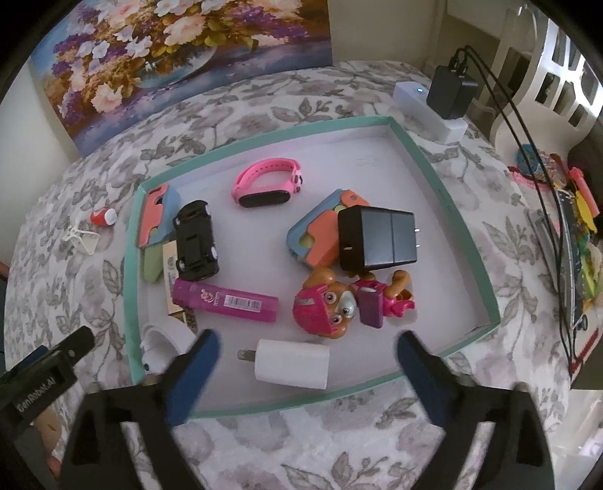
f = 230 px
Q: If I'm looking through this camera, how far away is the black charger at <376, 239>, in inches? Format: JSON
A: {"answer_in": 5.6}
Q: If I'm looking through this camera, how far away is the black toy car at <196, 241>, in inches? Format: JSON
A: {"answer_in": 6.7}
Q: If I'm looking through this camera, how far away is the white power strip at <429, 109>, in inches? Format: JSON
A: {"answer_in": 8.6}
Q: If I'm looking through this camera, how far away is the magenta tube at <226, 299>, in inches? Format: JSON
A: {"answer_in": 6.3}
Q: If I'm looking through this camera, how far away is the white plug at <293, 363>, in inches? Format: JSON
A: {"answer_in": 4.8}
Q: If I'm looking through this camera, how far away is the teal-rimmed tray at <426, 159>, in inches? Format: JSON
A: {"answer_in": 7.2}
